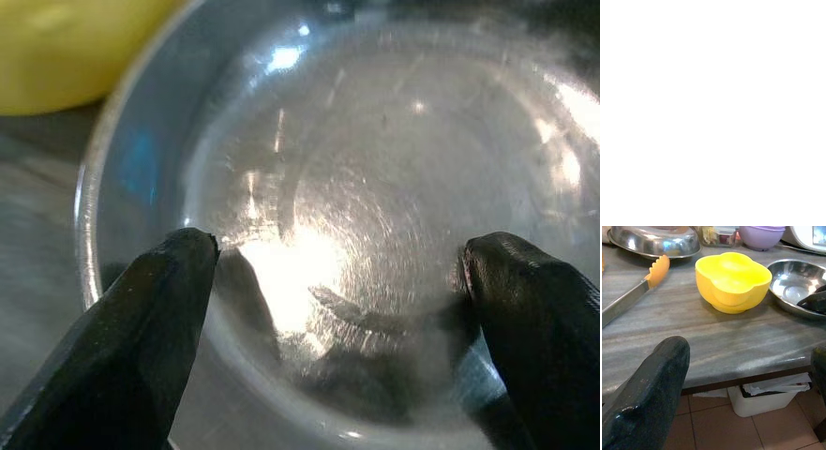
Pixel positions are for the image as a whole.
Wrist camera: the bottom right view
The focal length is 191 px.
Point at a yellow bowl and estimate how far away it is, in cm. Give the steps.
Location: (730, 280)
Edges: (698, 289), (772, 274)
Apparent size = √((772 − 698)² + (289 − 274)²) = 76 px
Physical size ≈ 10.8 cm
Distance = focal length × physical size / apparent size = 191 × 10.8 / 76 = 27.1 cm
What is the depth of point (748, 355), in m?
0.220
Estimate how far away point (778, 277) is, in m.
0.348
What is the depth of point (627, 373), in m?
0.179
